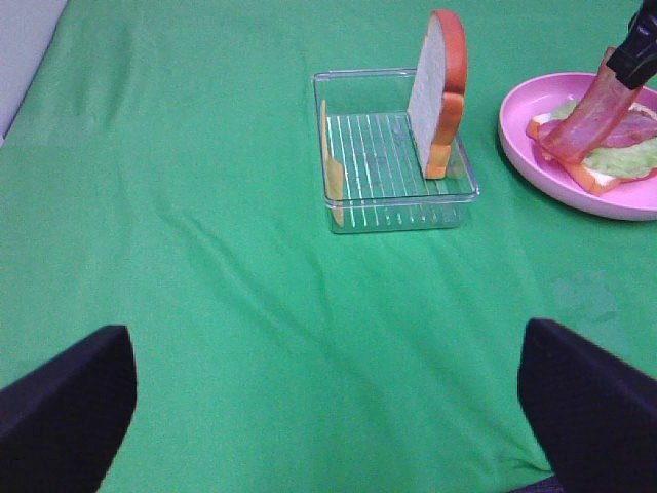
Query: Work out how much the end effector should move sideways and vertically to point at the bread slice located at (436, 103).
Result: Roughly 0.103 m to the right and 0.013 m up.
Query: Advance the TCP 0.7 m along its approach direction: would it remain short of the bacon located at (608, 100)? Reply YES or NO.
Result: NO
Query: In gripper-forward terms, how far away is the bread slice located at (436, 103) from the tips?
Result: Approx. 0.356 m.
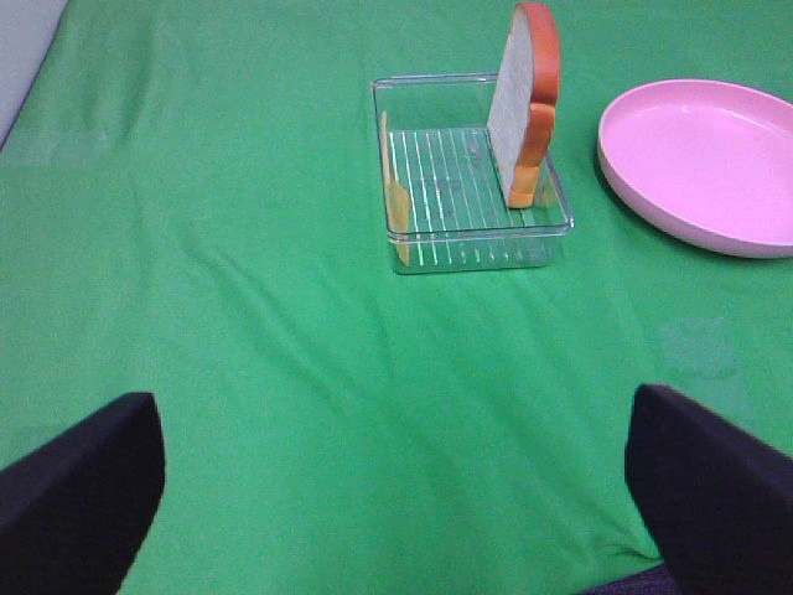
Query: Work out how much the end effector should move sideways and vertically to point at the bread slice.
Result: Roughly 0.099 m to the right and 0.017 m up.
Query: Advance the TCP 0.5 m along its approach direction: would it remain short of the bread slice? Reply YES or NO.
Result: NO
